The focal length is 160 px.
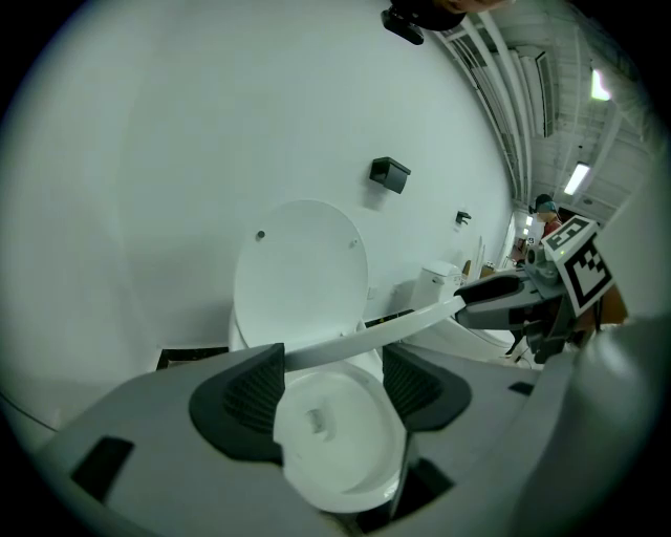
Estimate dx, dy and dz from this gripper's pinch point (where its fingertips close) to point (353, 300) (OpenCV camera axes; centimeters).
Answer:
(5.4, 4.7, 36.0)

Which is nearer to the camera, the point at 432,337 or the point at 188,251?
the point at 188,251

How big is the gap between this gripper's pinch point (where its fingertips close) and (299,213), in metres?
0.313

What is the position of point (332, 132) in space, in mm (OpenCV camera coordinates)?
(-2, -553, 531)

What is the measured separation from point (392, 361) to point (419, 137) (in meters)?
1.155

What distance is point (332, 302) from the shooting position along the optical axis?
443 millimetres

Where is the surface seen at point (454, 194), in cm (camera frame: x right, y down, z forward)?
(104.0, -62.7, 108.9)

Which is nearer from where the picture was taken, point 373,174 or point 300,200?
point 300,200

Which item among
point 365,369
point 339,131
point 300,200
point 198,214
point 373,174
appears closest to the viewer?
point 300,200

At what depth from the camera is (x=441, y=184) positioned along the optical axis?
0.958 meters

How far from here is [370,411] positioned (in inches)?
14.28

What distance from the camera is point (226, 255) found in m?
0.545

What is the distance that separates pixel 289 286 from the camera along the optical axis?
1.227 ft

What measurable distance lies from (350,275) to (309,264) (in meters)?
0.128

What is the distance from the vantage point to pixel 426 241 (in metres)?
1.109

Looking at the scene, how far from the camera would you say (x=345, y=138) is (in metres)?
0.563

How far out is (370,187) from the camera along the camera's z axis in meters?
0.713

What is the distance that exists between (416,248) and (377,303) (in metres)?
0.500

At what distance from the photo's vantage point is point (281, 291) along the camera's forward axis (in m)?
0.364

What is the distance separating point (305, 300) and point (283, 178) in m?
0.455

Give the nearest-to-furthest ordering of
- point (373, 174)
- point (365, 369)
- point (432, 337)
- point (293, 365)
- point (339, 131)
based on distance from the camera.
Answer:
1. point (293, 365)
2. point (365, 369)
3. point (339, 131)
4. point (373, 174)
5. point (432, 337)

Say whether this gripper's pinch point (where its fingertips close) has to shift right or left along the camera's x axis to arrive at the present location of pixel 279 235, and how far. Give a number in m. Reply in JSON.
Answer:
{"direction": "left", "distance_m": 0.129}

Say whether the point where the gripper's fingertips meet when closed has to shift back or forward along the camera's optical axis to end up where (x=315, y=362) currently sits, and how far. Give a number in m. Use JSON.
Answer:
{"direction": "back", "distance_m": 0.025}

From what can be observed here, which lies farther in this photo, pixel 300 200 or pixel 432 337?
pixel 432 337

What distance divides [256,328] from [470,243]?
2.395 meters

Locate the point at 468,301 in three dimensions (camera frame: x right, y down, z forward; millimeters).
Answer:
(200, 51, 190)

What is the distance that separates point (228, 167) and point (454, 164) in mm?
1523
